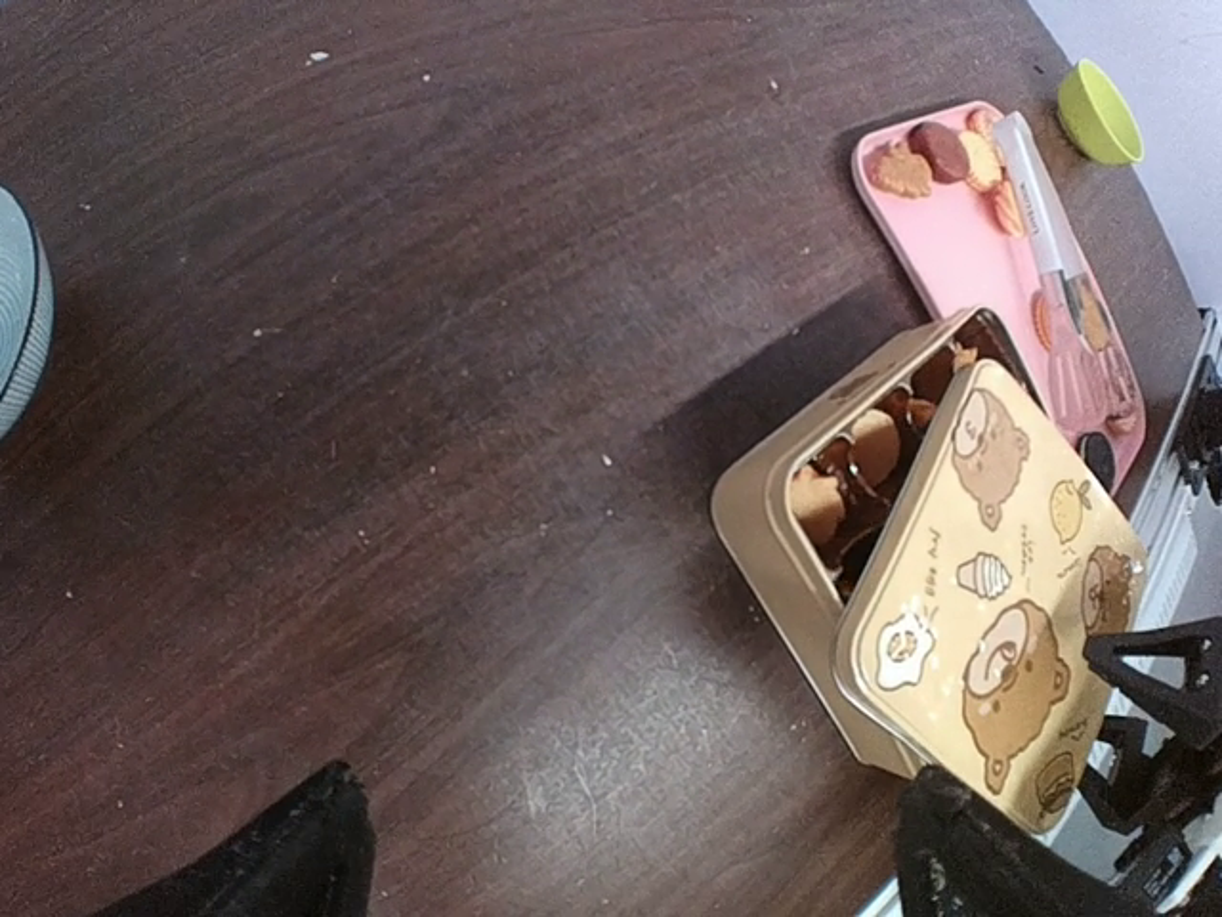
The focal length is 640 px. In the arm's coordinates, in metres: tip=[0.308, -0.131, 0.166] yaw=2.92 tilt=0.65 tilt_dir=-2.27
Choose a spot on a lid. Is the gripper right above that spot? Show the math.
Lid: at (1007, 558)
Going straight down, the gripper lands at: (499, 669)
Error right in the image ≈ 0.216 m
Error up in the image ≈ 0.042 m
Image right, in the arm's axes = (cos(yaw), sin(yaw)) = (cos(2.92), sin(2.92)) = (-0.976, 0.220)
Image up, in the arm's axes = (-sin(yaw), cos(yaw)) = (-0.220, -0.976)
Move = error right × image right + error up × image up = 0.216 × (-0.976, 0.220) + 0.042 × (-0.220, -0.976) = (-0.220, 0.007) m
Goal = tip + move = (0.308, -0.131) + (-0.220, 0.007) = (0.088, -0.124) m
Length of the move = √((-0.220)² + 0.007²) = 0.220 m
Lined up (within 0.02 m)? 0.220 ≥ 0.02, so no
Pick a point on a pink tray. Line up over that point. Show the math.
Pink tray: at (961, 262)
Going straight down, the gripper lands at: (499, 669)
Error right in the image ≈ 0.275 m
Error up in the image ≈ 0.230 m
Image right, in the arm's axes = (cos(yaw), sin(yaw)) = (cos(2.92), sin(2.92)) = (-0.976, 0.220)
Image up, in the arm's axes = (-sin(yaw), cos(yaw)) = (-0.220, -0.976)
Move = error right × image right + error up × image up = 0.275 × (-0.976, 0.220) + 0.230 × (-0.220, -0.976) = (-0.319, -0.164) m
Goal = tip + move = (0.308, -0.131) + (-0.319, -0.164) = (-0.011, -0.295) m
Length of the move = √((-0.319)² + (-0.164)²) = 0.359 m
Lined up already (within 0.02 m)? 0.359 ≥ 0.02, so no
